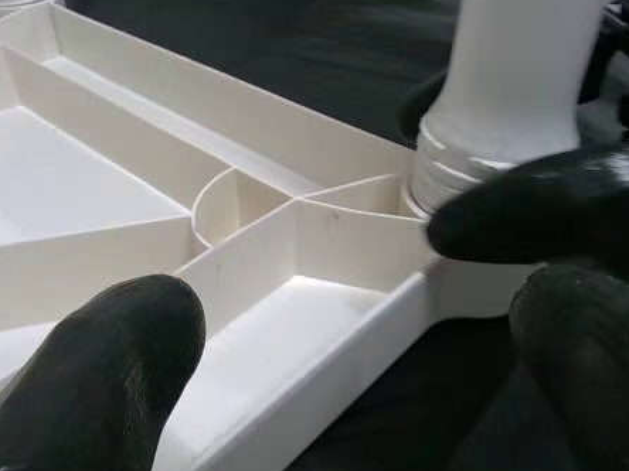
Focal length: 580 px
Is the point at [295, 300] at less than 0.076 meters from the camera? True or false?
False.
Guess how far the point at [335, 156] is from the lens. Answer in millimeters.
234 millimeters.
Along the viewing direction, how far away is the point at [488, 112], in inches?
6.5 inches.
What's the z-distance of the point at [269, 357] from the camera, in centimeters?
16.1 centimeters.
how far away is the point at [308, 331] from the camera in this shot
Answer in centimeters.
16.8 centimeters.
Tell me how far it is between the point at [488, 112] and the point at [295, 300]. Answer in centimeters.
8.0 centimeters.
